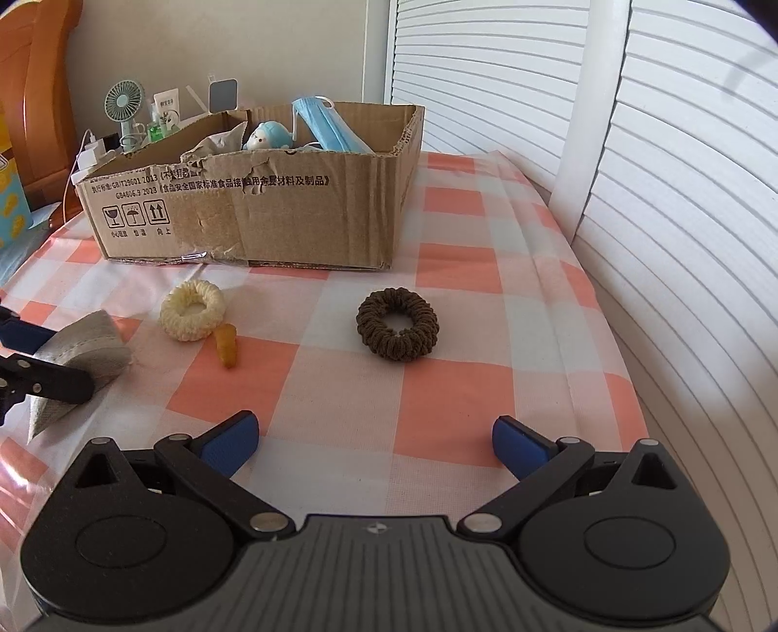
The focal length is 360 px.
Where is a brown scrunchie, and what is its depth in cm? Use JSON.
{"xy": [417, 341], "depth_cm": 17.3}
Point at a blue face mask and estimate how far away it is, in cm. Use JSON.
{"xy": [325, 124], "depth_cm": 29.0}
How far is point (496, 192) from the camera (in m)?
0.340
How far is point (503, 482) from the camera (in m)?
0.132
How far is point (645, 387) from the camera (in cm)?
26.6
